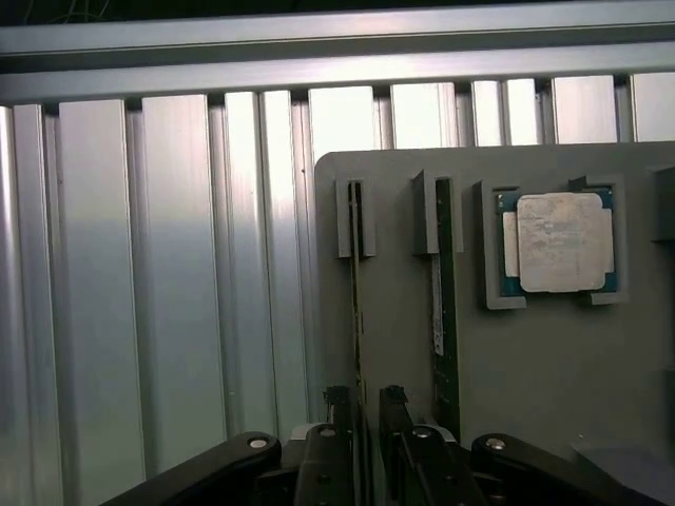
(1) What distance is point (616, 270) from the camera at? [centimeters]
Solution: That's 18.3 cm.
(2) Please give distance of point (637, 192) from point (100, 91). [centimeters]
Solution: Roughly 26.2 cm.
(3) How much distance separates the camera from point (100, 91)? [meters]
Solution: I'd say 0.199 m.
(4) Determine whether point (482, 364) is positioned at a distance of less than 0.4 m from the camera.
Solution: yes
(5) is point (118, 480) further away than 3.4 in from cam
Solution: yes
